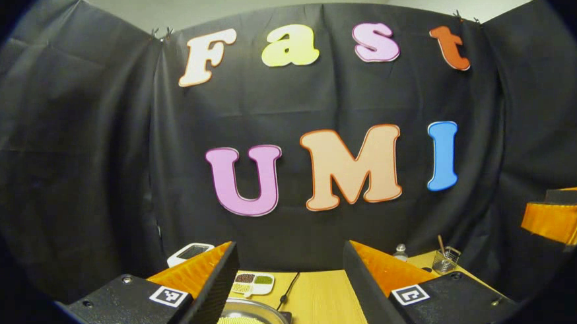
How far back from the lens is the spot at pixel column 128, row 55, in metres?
0.801 metres.
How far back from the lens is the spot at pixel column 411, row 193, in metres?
0.676 metres.
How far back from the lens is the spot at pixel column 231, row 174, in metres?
0.740 metres.
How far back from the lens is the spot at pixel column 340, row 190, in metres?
0.700 metres.
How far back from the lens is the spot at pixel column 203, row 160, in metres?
0.755 metres.
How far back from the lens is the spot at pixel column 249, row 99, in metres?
0.733 metres.
